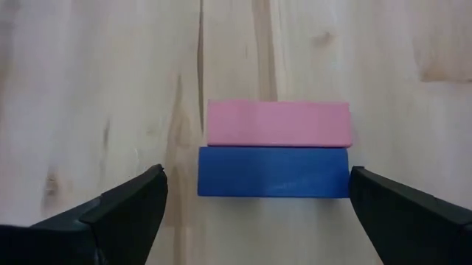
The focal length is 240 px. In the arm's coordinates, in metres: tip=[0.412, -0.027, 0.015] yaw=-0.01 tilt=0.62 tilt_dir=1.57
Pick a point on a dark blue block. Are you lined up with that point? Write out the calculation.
Dark blue block: pixel (273, 171)
Spot straight below the gripper: (259, 177)
Offset right in the picture ≈ 0.007 m
Offset up in the picture ≈ 0.003 m
Picture right, in the arm's axes = (cos(yaw), sin(yaw)) = (cos(-0.01), sin(-0.01)) = (1.000, -0.010)
Picture up, in the arm's axes = (-sin(yaw), cos(yaw)) = (0.010, 1.000)
Move = offset right · picture right + offset up · picture up = 0.007 · (1.000, -0.010) + 0.003 · (0.010, 1.000) = (0.007, 0.003) m
Goal = tip + move = (0.412, -0.027) + (0.007, 0.003) = (0.419, -0.024) m
Length of the move = √(0.007² + 0.003²) = 0.008 m
Lined up (within 0.02 m)? 0.008 < 0.02, so yes
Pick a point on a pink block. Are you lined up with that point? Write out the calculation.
Pink block: pixel (278, 123)
Spot straight below the gripper: (259, 177)
Offset right in the picture ≈ 0.011 m
Offset up in the picture ≈ 0.028 m
Picture right, in the arm's axes = (cos(yaw), sin(yaw)) = (cos(-0.01), sin(-0.01)) = (1.000, -0.010)
Picture up, in the arm's axes = (-sin(yaw), cos(yaw)) = (0.010, 1.000)
Move = offset right · picture right + offset up · picture up = 0.011 · (1.000, -0.010) + 0.028 · (0.010, 1.000) = (0.011, 0.028) m
Goal = tip + move = (0.412, -0.027) + (0.011, 0.028) = (0.423, 0.001) m
Length of the move = √(0.011² + 0.028²) = 0.030 m
Lined up (within 0.02 m)? 0.030 ≥ 0.02, so no
